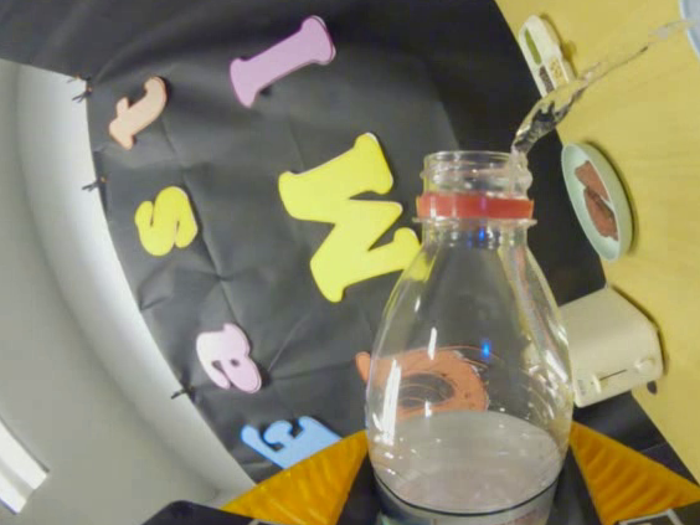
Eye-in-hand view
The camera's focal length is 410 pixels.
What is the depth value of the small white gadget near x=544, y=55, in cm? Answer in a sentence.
The small white gadget near x=544, y=55 is at a depth of 46.7 centimetres.
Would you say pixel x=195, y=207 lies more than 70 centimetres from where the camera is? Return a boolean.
True
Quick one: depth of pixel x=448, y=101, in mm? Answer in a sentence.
The camera is separated from pixel x=448, y=101 by 763 millimetres.
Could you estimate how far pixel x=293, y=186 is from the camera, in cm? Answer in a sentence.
Relative to the camera, pixel x=293, y=186 sits at a depth of 96.6 centimetres.
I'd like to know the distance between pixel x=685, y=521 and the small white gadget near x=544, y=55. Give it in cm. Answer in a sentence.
From pixel x=685, y=521 to the small white gadget near x=544, y=55 it is 62.3 centimetres.
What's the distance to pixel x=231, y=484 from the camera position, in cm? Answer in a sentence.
From where the picture was taken, pixel x=231, y=484 is about 159.5 centimetres away.
